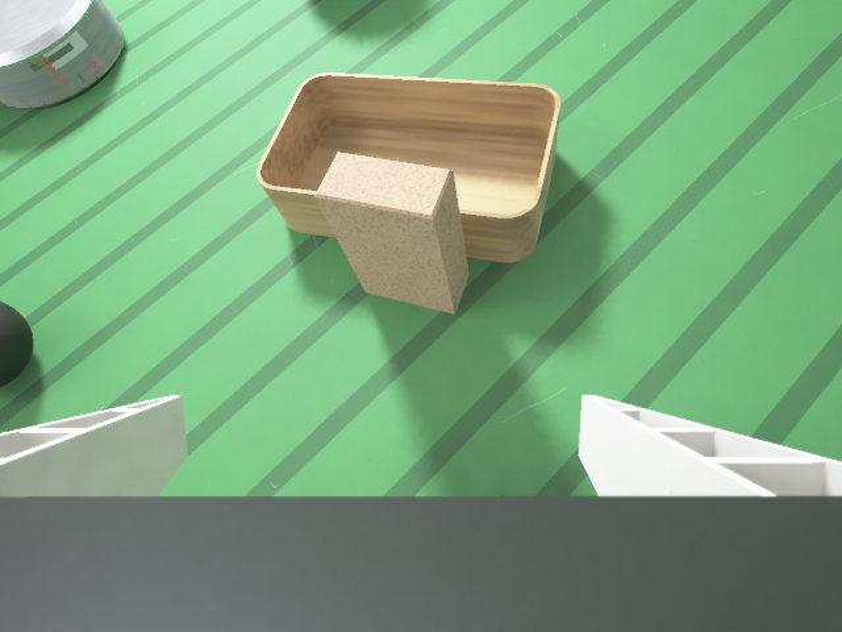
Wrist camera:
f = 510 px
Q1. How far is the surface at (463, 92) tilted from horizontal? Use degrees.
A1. 90

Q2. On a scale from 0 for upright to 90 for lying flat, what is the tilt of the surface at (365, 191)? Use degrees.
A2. 90

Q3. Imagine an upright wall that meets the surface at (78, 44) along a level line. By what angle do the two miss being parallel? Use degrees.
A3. 0

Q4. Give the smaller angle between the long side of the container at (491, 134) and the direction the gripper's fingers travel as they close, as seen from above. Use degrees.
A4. 16

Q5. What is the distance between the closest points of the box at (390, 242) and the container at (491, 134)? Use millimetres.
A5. 6

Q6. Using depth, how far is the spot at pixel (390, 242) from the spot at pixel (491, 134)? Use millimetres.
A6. 100

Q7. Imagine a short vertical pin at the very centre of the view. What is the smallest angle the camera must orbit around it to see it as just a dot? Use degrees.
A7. 28

